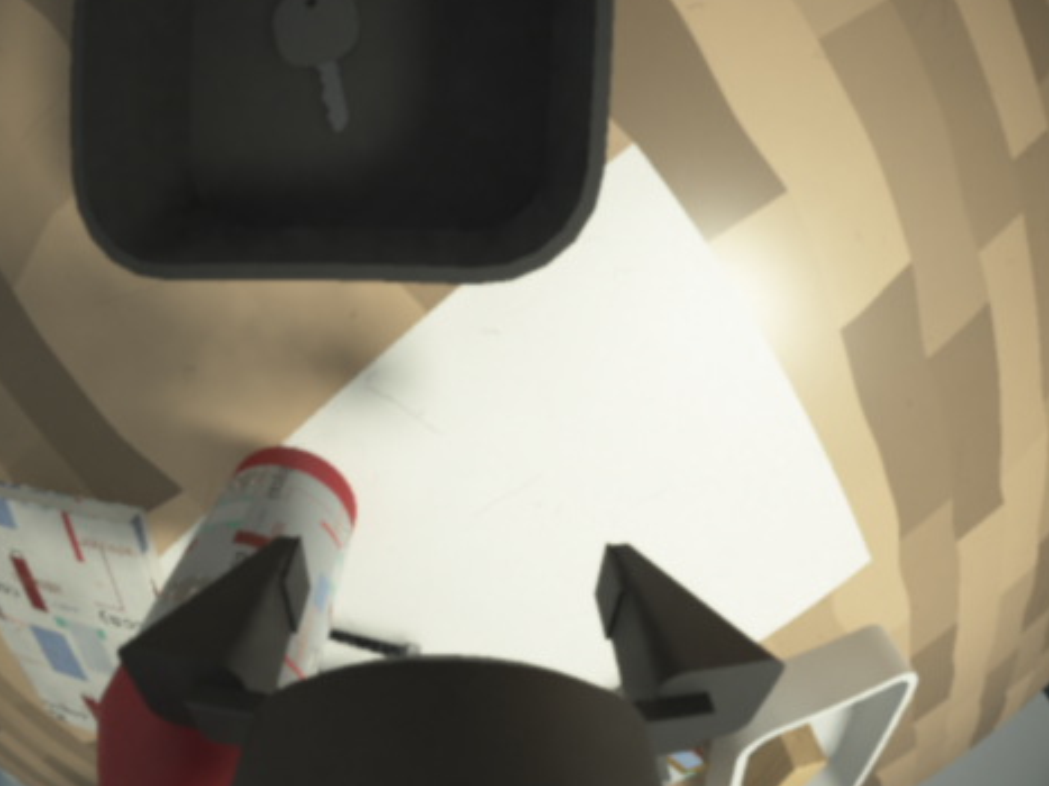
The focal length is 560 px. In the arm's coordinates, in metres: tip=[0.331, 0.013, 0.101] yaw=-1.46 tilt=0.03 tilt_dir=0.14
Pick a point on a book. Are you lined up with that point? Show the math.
Book: at (55, 580)
Going straight down, the gripper lands at: (456, 418)
Error right in the image ≈ -0.210 m
Error up in the image ≈ -0.098 m
Image right, in the arm's axes = (cos(yaw), sin(yaw)) = (cos(-1.46), sin(-1.46)) = (0.111, -0.994)
Image up, in the arm's axes = (-sin(yaw), cos(yaw)) = (0.994, 0.111)
Move = error right × image right + error up × image up = -0.210 × (0.111, -0.994) + (-0.098) × (0.994, 0.111) = (-0.121, 0.198) m
Goal = tip + move = (0.331, 0.013) + (-0.121, 0.198) = (0.210, 0.211) m
Length of the move = √((-0.121)² + 0.198²) = 0.232 m
Lined up (within 0.02 m)? 0.232 ≥ 0.02, so no
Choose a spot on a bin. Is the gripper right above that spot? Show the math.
Bin: at (414, 81)
Going straight down, the gripper lands at: (456, 418)
Error right in the image ≈ -0.015 m
Error up in the image ≈ 0.117 m
Image right, in the arm's axes = (cos(yaw), sin(yaw)) = (cos(-1.46), sin(-1.46)) = (0.111, -0.994)
Image up, in the arm's axes = (-sin(yaw), cos(yaw)) = (0.994, 0.111)
Move = error right × image right + error up × image up = -0.015 × (0.111, -0.994) + 0.117 × (0.994, 0.111) = (0.115, 0.028) m
Goal = tip + move = (0.331, 0.013) + (0.115, 0.028) = (0.446, 0.041) m
Length of the move = √(0.115² + 0.028²) = 0.118 m
Lined up (within 0.02 m)? 0.118 ≥ 0.02, so no
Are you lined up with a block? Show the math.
Block: at (780, 769)
Going straight down, the gripper lands at: (456, 418)
Error right in the image ≈ 0.222 m
Error up in the image ≈ -0.248 m
Image right, in the arm's axes = (cos(yaw), sin(yaw)) = (cos(-1.46), sin(-1.46)) = (0.111, -0.994)
Image up, in the arm's axes = (-sin(yaw), cos(yaw)) = (0.994, 0.111)
Move = error right × image right + error up × image up = 0.222 × (0.111, -0.994) + (-0.248) × (0.994, 0.111) = (-0.222, -0.248) m
Goal = tip + move = (0.331, 0.013) + (-0.222, -0.248) = (0.109, -0.235) m
Length of the move = √((-0.222)² + (-0.248)²) = 0.333 m
Lined up (within 0.02 m)? 0.333 ≥ 0.02, so no
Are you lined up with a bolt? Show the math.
Bolt: at (371, 643)
Going straight down, the gripper lands at: (456, 418)
Error right in the image ≈ -0.038 m
Error up in the image ≈ -0.117 m
Image right, in the arm's axes = (cos(yaw), sin(yaw)) = (cos(-1.46), sin(-1.46)) = (0.111, -0.994)
Image up, in the arm's axes = (-sin(yaw), cos(yaw)) = (0.994, 0.111)
Move = error right × image right + error up × image up = -0.038 × (0.111, -0.994) + (-0.117) × (0.994, 0.111) = (-0.121, 0.025) m
Goal = tip + move = (0.331, 0.013) + (-0.121, 0.025) = (0.210, 0.038) m
Length of the move = √((-0.121)² + 0.025²) = 0.124 m
Lined up (within 0.02 m)? 0.124 ≥ 0.02, so no
